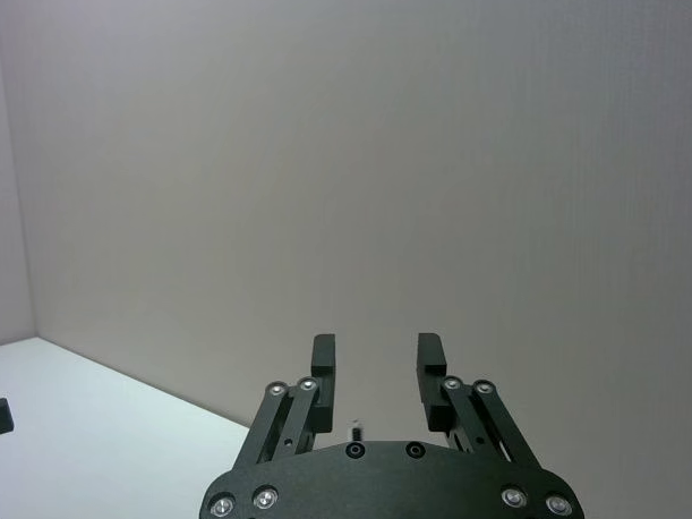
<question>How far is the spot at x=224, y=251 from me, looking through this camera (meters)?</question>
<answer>approx. 0.469 m</answer>
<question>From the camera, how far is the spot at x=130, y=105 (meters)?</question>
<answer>approx. 0.531 m</answer>
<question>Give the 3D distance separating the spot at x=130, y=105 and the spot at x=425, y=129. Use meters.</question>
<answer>approx. 0.391 m</answer>
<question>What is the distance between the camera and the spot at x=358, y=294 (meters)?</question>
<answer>approx. 0.375 m</answer>
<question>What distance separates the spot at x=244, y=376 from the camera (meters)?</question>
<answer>approx. 0.480 m</answer>
